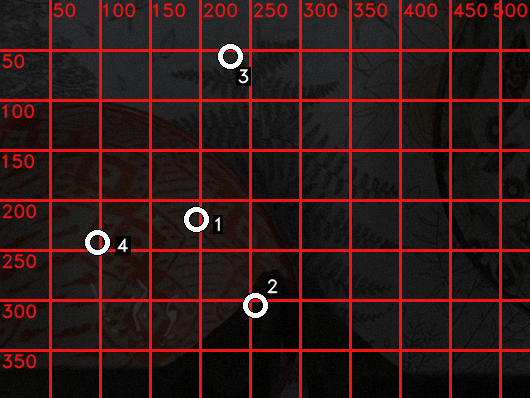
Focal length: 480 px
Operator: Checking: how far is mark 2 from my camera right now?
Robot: ~11.5 centimetres.
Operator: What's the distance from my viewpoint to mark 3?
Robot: ~17.6 centimetres.
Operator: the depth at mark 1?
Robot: ~18.1 centimetres.
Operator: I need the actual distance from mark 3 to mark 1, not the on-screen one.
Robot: ~6.1 centimetres.
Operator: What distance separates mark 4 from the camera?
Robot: ~18.6 centimetres.
